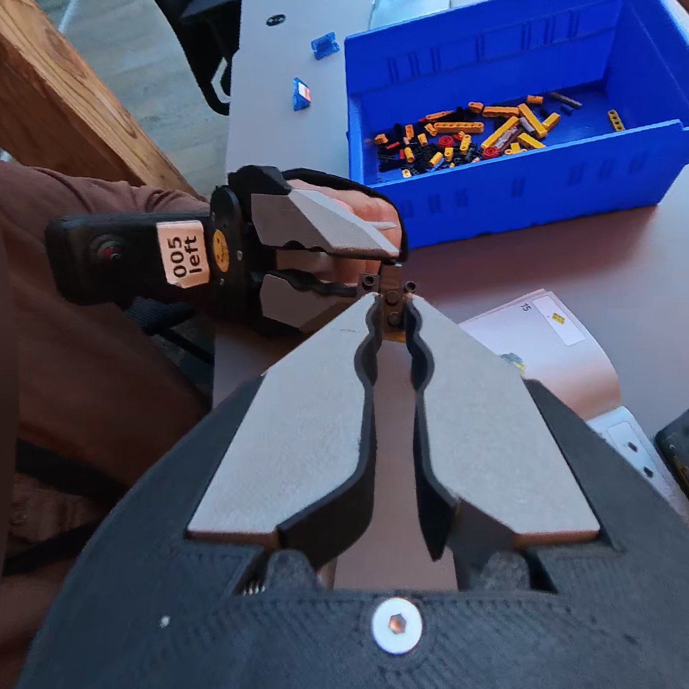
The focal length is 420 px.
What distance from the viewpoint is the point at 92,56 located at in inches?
106.23

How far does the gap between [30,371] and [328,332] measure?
271 millimetres

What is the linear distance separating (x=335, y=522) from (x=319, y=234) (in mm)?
129

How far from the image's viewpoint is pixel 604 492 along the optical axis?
0.066 metres

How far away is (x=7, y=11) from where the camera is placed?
75.4cm

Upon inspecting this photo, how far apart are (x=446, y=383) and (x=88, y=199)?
39.4 cm

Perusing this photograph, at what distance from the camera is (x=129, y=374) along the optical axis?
0.360 m

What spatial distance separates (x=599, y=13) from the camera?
37.7 cm

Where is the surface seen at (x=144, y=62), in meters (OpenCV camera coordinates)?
(-1.089, -1.590, 2.494)

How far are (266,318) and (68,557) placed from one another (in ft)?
0.705

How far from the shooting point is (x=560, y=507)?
6.4 centimetres

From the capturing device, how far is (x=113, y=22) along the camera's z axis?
285.7 centimetres

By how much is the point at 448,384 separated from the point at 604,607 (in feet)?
0.161

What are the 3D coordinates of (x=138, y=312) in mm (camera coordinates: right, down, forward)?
(-243, -40, 547)

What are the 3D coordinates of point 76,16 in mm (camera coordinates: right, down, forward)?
(-1764, -2218, 3051)

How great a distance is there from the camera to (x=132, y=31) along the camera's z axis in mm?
2707

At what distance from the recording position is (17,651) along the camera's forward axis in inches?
10.47

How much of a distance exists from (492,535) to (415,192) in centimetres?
31.1
